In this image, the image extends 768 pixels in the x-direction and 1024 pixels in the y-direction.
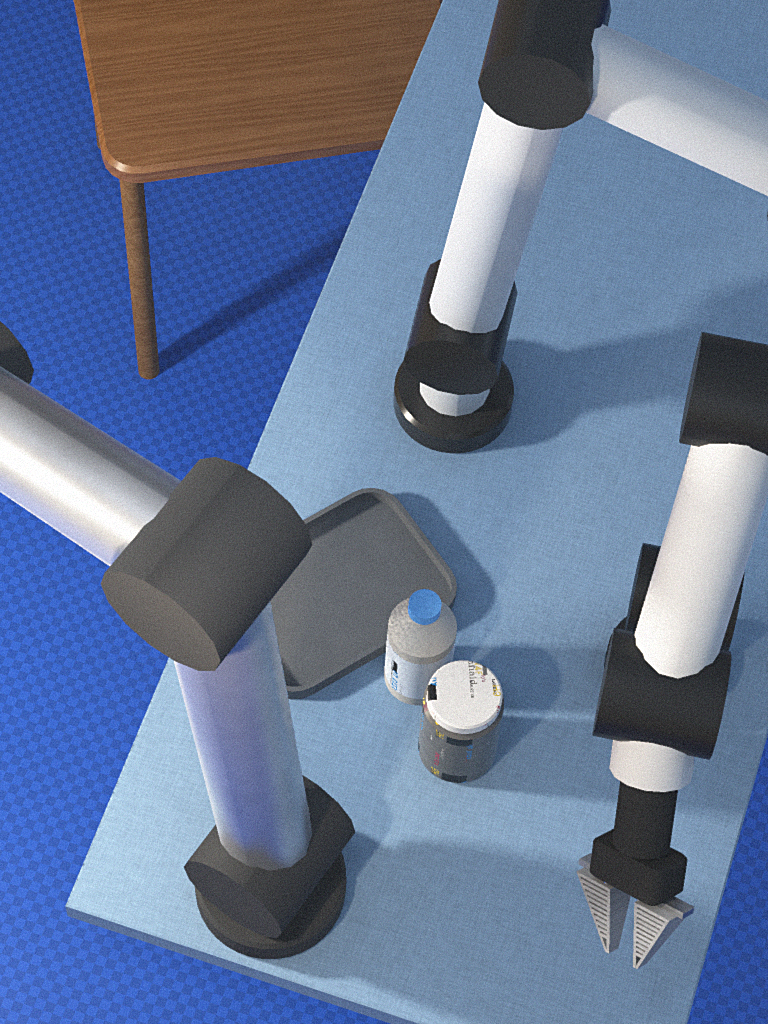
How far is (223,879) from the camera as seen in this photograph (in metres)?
2.148

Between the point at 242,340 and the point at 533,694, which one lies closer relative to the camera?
the point at 533,694

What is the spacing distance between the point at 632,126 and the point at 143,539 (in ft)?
1.885

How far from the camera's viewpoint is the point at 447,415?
2500mm

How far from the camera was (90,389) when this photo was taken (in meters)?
3.273

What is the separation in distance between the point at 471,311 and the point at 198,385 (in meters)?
1.004

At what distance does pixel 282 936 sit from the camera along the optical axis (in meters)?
2.228

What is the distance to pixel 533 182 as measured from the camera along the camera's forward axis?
84.87 inches

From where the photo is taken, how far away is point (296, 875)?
2.157 m

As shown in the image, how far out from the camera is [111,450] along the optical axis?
183.6 centimetres

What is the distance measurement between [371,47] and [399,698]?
3.113ft

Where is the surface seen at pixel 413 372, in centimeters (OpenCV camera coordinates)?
(2.9, -13.5, 241.7)

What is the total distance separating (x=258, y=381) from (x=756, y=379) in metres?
1.504

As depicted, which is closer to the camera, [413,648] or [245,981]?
[413,648]

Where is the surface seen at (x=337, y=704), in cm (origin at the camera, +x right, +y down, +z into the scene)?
(-4.4, 18.4, 237.9)

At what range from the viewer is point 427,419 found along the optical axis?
98.29 inches

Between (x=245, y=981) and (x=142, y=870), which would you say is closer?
(x=142, y=870)
